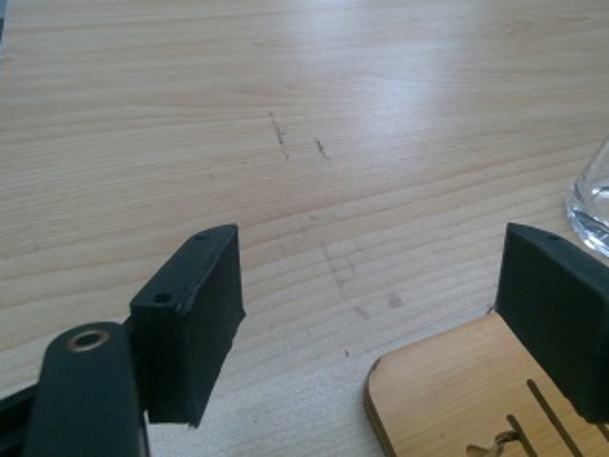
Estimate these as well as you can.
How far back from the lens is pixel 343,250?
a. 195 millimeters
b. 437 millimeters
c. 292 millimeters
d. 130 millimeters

a

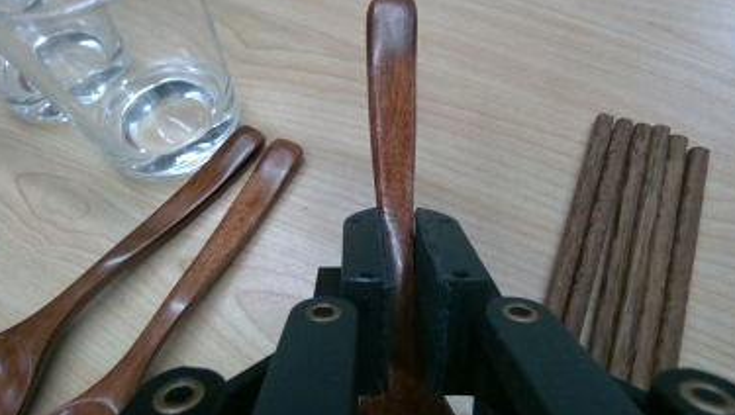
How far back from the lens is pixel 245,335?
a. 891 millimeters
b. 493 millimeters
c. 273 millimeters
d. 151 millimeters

d

